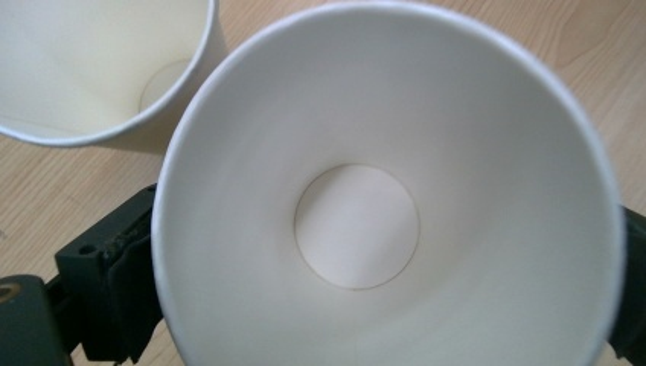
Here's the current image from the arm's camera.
Operator: The point at column 133, row 83 to the point at column 52, row 87, how far?
[a] 0.9 inches [b] 1.3 inches [c] 1.9 inches
Robot: [c] 1.9 inches
Operator: The point at column 79, row 86 to the point at column 37, row 232, how far?
[a] 3.4 inches [b] 5.2 inches [c] 2.2 inches
Robot: [a] 3.4 inches
Operator: The point at column 227, row 14 to the point at column 108, row 20, how far?
[a] 2.6 inches [b] 5.5 inches
Robot: [a] 2.6 inches
Operator: What's the distance to the point at column 227, row 14 from the camera position?
[a] 15.3 inches [b] 10.4 inches [c] 7.1 inches [d] 22.5 inches
Robot: [c] 7.1 inches
Operator: I want the depth gap: how far behind the point at column 52, row 87 is the point at column 37, row 232?
[a] 1.9 inches [b] 1.1 inches
Robot: [a] 1.9 inches
